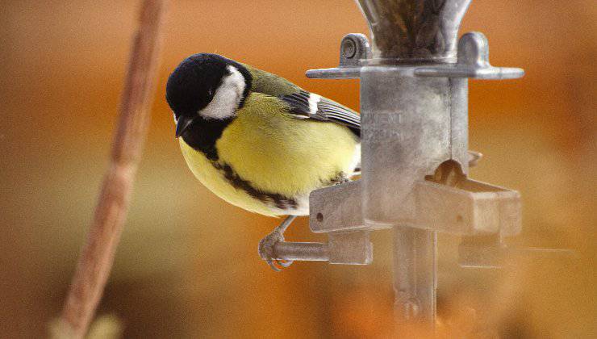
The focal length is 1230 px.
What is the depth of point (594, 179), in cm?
48.7
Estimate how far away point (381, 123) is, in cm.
34.9
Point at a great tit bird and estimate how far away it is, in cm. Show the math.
Position in the image: (260, 137)
Endpoints: (168, 79), (340, 182)
Span in pixels = √((340 - 168)² + (182 - 79)²) = 200 px
Physical span ≈ 6.6 cm
Distance = focal length · physical span / span in pixels = 1230 · 6.6 / 200 = 40.6 cm
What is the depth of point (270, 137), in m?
0.400
